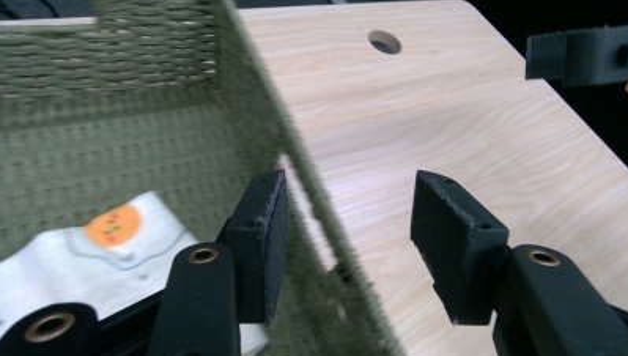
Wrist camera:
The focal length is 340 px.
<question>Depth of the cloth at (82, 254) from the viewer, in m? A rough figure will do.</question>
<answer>0.22 m.</answer>
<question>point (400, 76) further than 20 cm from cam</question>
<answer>Yep.</answer>
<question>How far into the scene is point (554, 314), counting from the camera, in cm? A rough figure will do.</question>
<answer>5 cm.</answer>
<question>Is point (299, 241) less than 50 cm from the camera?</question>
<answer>Yep.</answer>
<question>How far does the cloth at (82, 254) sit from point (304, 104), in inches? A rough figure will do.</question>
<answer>10 in.</answer>
